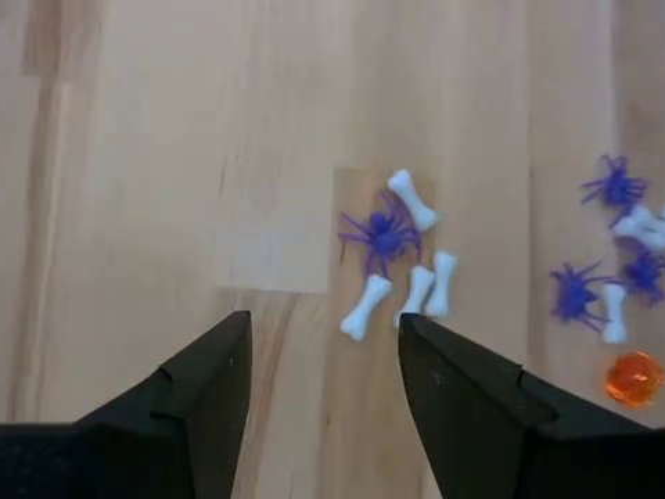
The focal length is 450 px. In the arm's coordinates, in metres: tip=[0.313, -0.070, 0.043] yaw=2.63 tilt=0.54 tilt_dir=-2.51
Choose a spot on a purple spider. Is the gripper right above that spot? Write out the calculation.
Purple spider: pixel (384, 237)
Where the gripper would land: (281, 328)
Gap right in the picture ≈ 0.040 m
Gap up in the picture ≈ 0.033 m
Picture right, in the arm's axes = (cos(yaw), sin(yaw)) = (cos(2.63), sin(2.63)) = (-0.872, 0.490)
Picture up, in the arm's axes = (-sin(yaw), cos(yaw)) = (-0.490, -0.872)
Move = gap right × picture right + gap up × picture up = 0.040 × (-0.872, 0.490) + 0.033 × (-0.490, -0.872) = (-0.051, -0.009) m
Target = tip + move = (0.313, -0.070) + (-0.051, -0.009) = (0.262, -0.079) m
Length of the move = √((-0.051)² + (-0.009)²) = 0.052 m
Lined up (within 0.02 m)? 0.052 ≥ 0.02, so no
